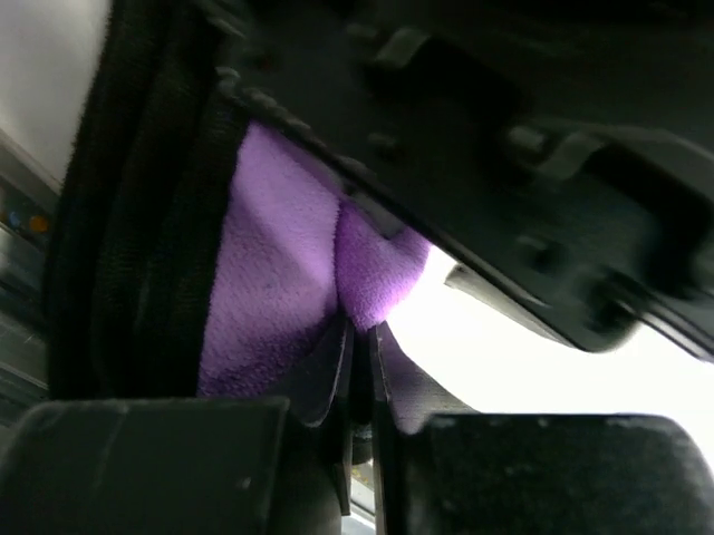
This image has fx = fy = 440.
the purple towel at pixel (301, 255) side relative to gripper (left/right): left
